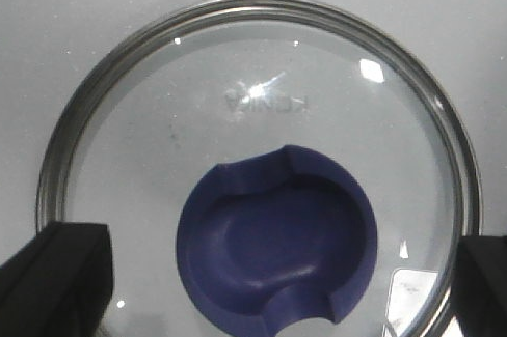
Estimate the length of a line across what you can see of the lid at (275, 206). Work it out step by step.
Actual size ≈ 18.1 cm
Opposite edges: (37, 206), (479, 206)
Apparent size = 479 - 37 = 442 px
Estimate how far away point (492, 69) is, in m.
0.220
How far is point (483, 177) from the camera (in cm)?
22.1
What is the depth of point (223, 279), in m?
0.158
